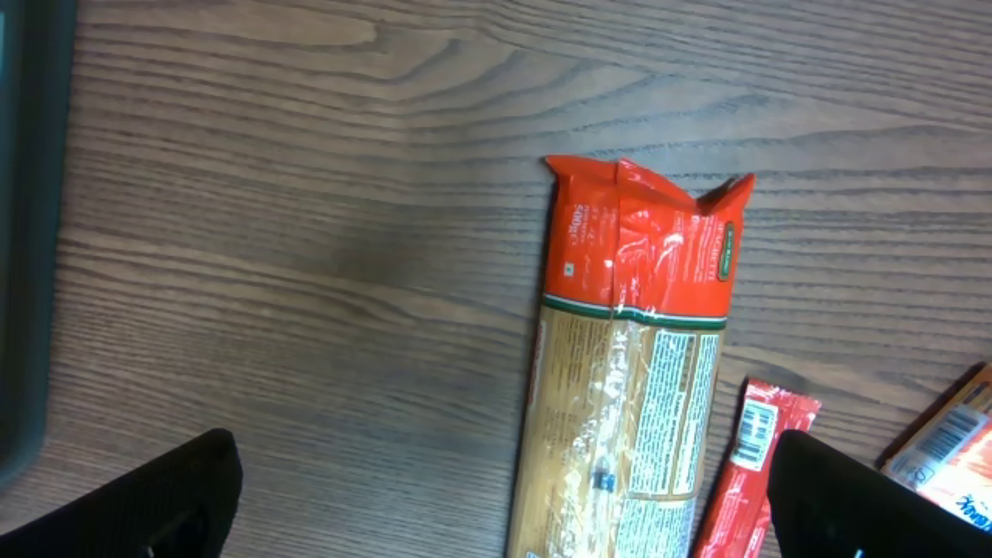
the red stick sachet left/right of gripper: right
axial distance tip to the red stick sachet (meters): 0.119
